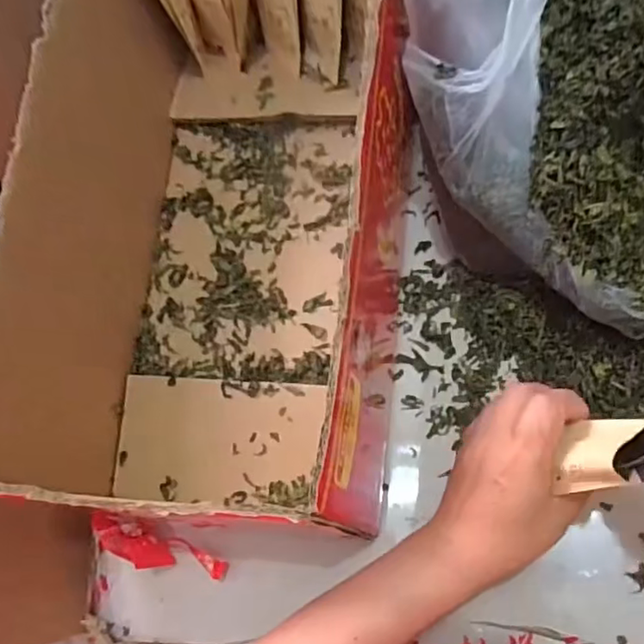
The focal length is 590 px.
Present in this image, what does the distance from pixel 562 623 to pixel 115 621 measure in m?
0.329

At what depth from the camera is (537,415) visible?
0.304 meters

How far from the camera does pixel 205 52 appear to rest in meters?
0.618

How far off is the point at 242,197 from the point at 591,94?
295mm

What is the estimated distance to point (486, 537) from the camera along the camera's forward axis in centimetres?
29.5

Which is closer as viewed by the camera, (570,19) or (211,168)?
(570,19)

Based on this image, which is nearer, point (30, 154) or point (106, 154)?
point (30, 154)

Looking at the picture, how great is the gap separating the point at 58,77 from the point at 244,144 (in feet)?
0.472

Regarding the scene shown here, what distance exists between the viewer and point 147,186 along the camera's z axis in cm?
55.4

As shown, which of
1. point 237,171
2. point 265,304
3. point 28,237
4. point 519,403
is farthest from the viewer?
point 237,171

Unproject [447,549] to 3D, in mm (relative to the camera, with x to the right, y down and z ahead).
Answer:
(70, 126, 302)

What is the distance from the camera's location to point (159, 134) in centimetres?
57.8

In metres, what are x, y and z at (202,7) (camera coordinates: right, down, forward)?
(-0.087, -0.242, 0.573)

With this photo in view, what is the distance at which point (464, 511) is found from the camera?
0.308 m

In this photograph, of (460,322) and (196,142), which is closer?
(460,322)

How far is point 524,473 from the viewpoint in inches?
11.68

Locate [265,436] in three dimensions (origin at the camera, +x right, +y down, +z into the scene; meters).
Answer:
(-0.039, 0.088, 0.438)

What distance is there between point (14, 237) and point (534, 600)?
0.403 metres

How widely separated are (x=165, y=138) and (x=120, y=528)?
0.334 meters

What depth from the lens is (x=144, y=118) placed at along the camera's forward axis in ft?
1.836

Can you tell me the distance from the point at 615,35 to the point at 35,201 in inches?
14.28

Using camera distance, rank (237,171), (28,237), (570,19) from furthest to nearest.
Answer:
(237,171) > (28,237) > (570,19)

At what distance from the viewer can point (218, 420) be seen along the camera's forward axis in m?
0.455
